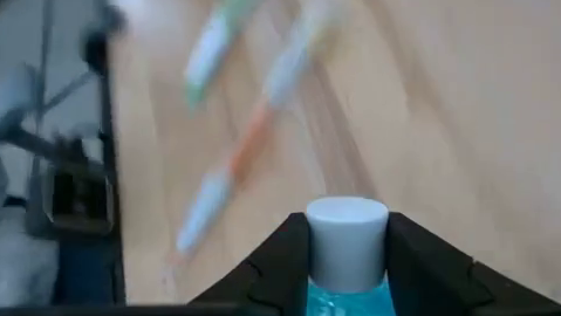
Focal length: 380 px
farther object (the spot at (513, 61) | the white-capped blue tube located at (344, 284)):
The spot at (513, 61).
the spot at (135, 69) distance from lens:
13.5in.
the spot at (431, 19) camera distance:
7.8in.
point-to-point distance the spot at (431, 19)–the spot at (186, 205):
7.4in.
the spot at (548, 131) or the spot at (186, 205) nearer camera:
The spot at (548, 131).
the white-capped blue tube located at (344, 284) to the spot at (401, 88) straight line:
5.3in.
